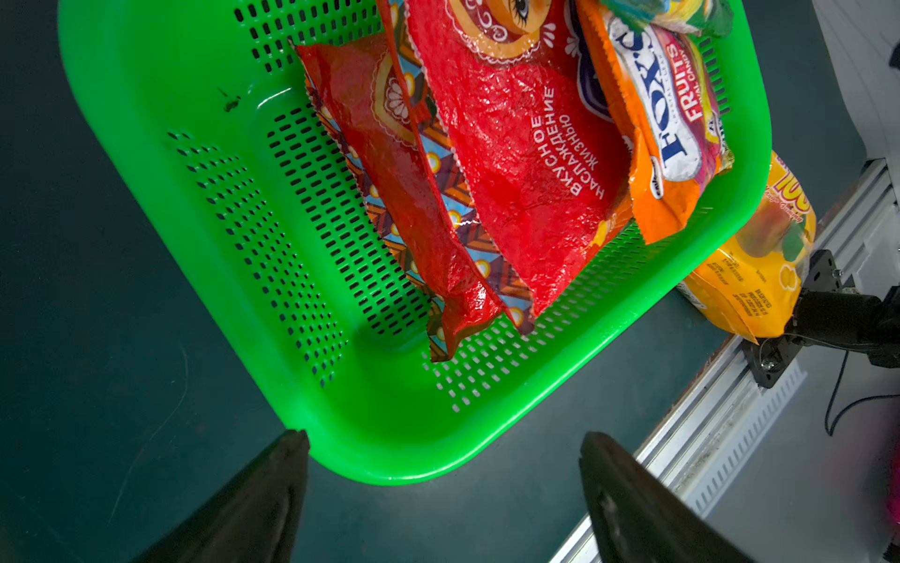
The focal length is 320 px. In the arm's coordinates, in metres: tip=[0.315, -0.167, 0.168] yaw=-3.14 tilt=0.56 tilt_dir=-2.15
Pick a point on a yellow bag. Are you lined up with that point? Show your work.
Yellow bag: pixel (742, 288)
Where the gripper would land: (380, 344)
Offset right in the image ≈ 0.311 m
Offset up in the image ≈ 0.037 m
Image right, in the arm's axes = (cos(yaw), sin(yaw)) = (cos(-3.14), sin(-3.14)) = (-1.000, -0.002)
Image up, in the arm's axes = (-sin(yaw), cos(yaw)) = (0.002, -1.000)
Move = offset right × image right + offset up × image up = 0.311 × (-1.000, -0.002) + 0.037 × (0.002, -1.000) = (-0.311, -0.038) m
Target = tip + move = (0.315, -0.167) + (-0.311, -0.038) = (0.004, -0.205) m
Length of the move = √((-0.311)² + (-0.038)²) = 0.313 m
Lined up (within 0.02 m)? 0.313 ≥ 0.02, so no
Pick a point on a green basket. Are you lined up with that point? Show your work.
Green basket: pixel (185, 75)
Where the gripper would land: (380, 344)
Offset right in the image ≈ -0.100 m
Offset up in the image ≈ 0.140 m
Image right, in the arm's axes = (cos(yaw), sin(yaw)) = (cos(-3.14), sin(-3.14)) = (-1.000, -0.002)
Image up, in the arm's axes = (-sin(yaw), cos(yaw)) = (0.002, -1.000)
Move = offset right × image right + offset up × image up = -0.100 × (-1.000, -0.002) + 0.140 × (0.002, -1.000) = (0.100, -0.140) m
Target = tip + move = (0.315, -0.167) + (0.100, -0.140) = (0.415, -0.307) m
Length of the move = √(0.100² + (-0.140)²) = 0.172 m
Lined up (within 0.02 m)? 0.172 ≥ 0.02, so no
